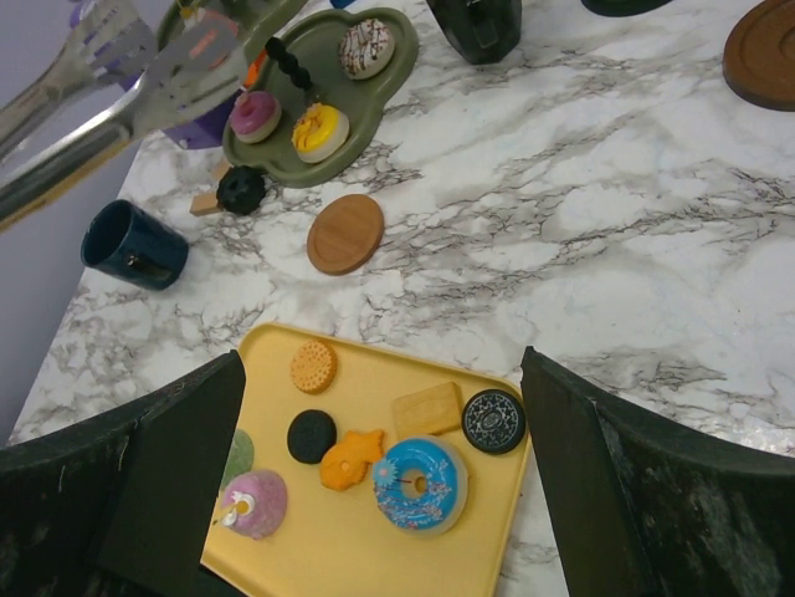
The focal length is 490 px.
If the robot picked up the blue doughnut, would it need to carry it left or right to reach the pink sprinkled sweet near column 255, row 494?
left
Is it more than 100 millimetres in a straight line from the gripper's fingertips to the orange fish? (Y/N)
Y
